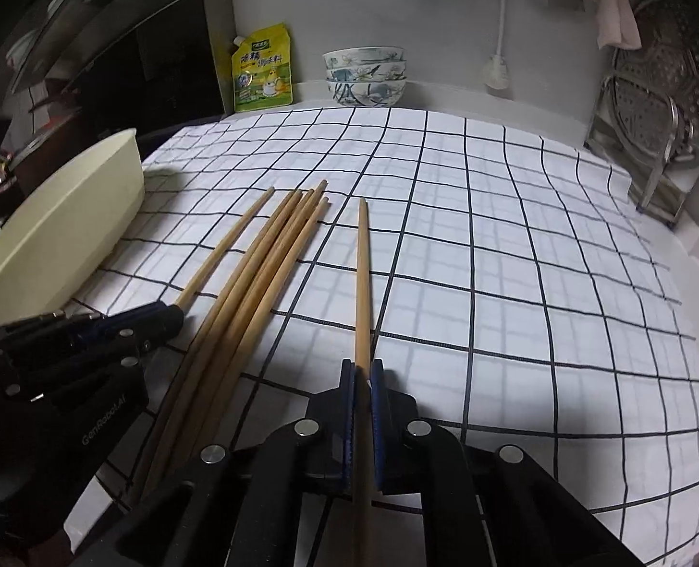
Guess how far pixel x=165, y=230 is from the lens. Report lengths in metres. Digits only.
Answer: 0.218
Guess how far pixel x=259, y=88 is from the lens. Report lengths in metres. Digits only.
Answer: 0.448
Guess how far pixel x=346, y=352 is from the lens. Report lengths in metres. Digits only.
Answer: 0.136
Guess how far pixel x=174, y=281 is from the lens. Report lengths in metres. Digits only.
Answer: 0.175
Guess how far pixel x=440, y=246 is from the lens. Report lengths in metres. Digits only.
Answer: 0.181
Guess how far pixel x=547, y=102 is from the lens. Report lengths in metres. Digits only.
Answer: 0.345
